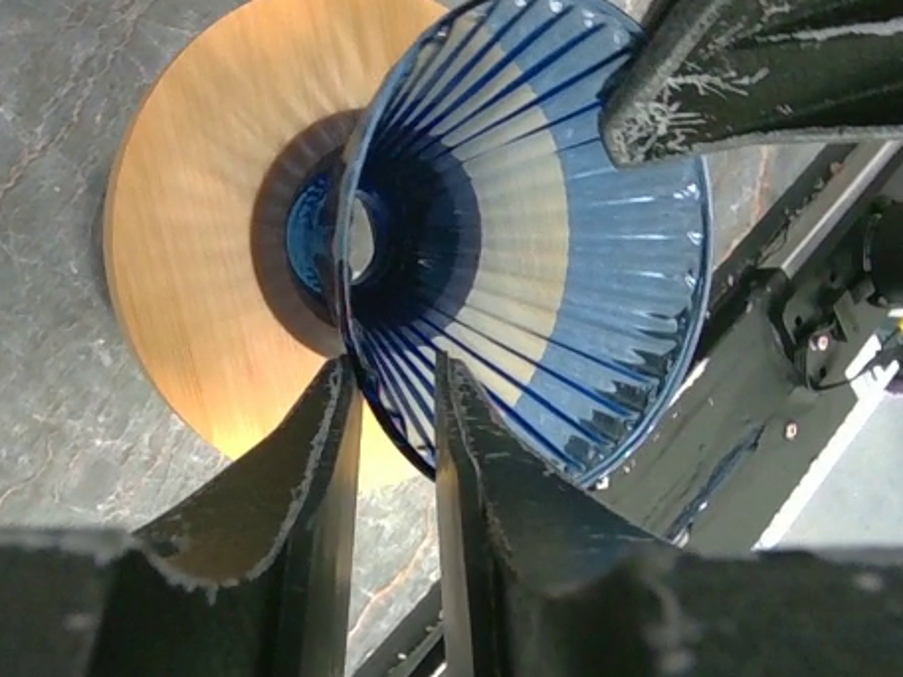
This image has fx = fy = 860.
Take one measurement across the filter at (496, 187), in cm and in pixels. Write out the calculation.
True size ~ 9.9 cm
Edge pixels: (432, 29), (611, 467)
Size in the image = sqrt((611 - 432)**2 + (467 - 29)**2) = 473 px
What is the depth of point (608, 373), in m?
0.19
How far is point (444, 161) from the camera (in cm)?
20.6
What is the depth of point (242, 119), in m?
0.18
